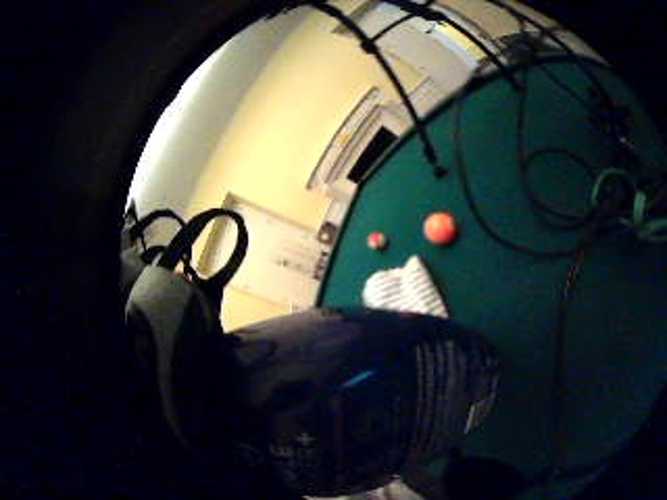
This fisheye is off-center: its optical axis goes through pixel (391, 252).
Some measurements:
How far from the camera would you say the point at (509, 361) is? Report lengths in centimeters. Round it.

15 centimeters

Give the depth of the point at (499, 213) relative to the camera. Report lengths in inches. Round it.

10 inches

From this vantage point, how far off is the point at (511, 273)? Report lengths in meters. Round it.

0.20 meters

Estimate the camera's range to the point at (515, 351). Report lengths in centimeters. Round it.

15 centimeters

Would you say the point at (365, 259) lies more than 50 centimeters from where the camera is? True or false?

true

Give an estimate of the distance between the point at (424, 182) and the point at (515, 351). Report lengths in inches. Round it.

19 inches

